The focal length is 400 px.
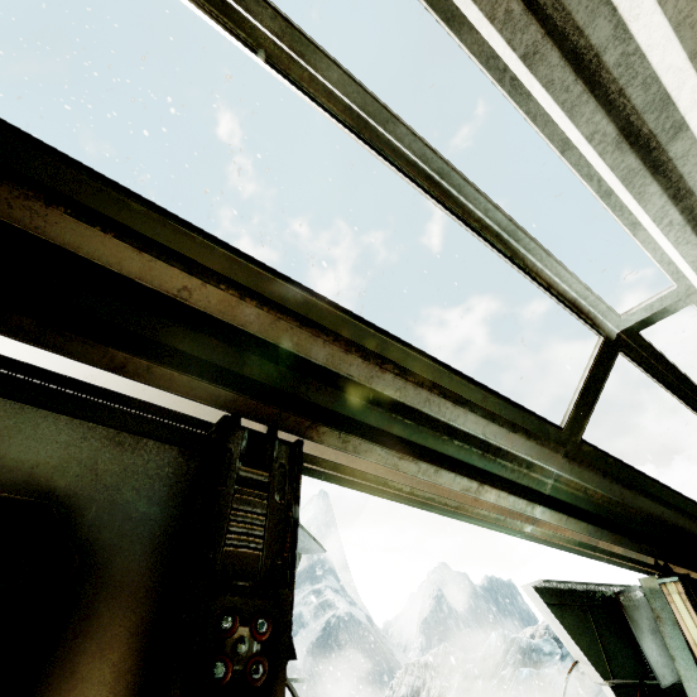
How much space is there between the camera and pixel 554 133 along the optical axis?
60.3 inches

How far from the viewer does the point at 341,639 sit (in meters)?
42.6

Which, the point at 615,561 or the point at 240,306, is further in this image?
the point at 615,561

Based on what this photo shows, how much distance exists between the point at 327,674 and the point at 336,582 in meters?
19.2

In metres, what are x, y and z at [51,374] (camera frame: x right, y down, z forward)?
(-0.88, 0.08, 1.19)

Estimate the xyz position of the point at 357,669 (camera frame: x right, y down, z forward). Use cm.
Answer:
(94, 3189, 3989)

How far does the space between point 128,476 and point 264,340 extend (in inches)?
23.6

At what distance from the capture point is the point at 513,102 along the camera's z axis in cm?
145

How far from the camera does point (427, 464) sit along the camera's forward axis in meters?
1.90

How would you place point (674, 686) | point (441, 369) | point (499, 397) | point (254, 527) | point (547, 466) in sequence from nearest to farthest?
point (254, 527), point (441, 369), point (499, 397), point (547, 466), point (674, 686)

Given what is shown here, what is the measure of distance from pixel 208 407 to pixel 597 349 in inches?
84.3

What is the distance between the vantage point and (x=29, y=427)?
1108 mm

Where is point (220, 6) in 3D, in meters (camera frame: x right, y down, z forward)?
(-0.39, -1.03, 1.23)

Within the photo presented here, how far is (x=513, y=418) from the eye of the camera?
2106 mm

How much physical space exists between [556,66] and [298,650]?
52.5 metres

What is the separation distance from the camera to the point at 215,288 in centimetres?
136

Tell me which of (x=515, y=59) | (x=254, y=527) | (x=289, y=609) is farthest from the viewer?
(x=515, y=59)

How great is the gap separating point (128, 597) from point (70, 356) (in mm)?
693

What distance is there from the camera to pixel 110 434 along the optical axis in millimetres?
1225

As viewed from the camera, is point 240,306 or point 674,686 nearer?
point 240,306

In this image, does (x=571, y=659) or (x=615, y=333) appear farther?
(x=571, y=659)

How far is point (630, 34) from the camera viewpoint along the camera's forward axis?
4.29ft

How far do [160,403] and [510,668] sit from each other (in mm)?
20544
